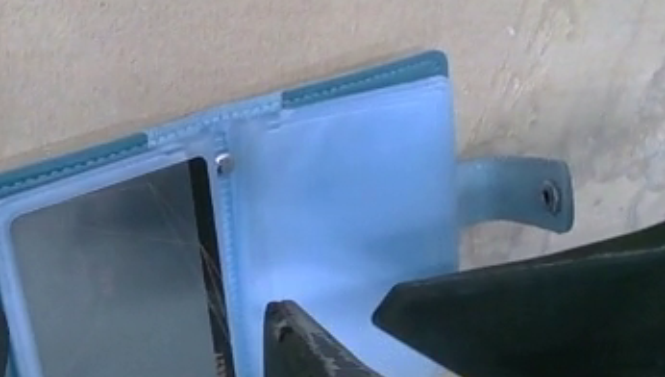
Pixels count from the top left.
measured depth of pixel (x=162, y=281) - 20.6 centimeters.
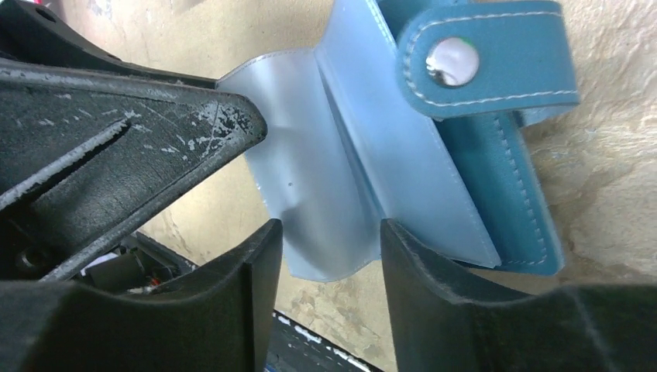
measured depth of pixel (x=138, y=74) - 14.2 centimeters.
